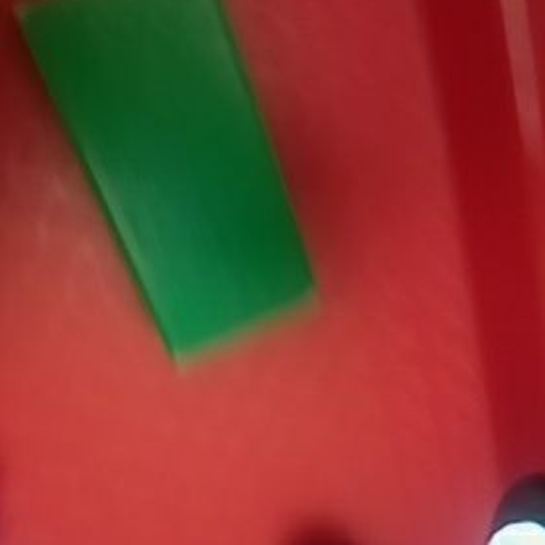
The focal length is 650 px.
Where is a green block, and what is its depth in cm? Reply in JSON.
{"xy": [134, 46], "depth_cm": 11.0}
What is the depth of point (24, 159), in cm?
11.8
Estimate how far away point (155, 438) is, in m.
0.147
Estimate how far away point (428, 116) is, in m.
0.134
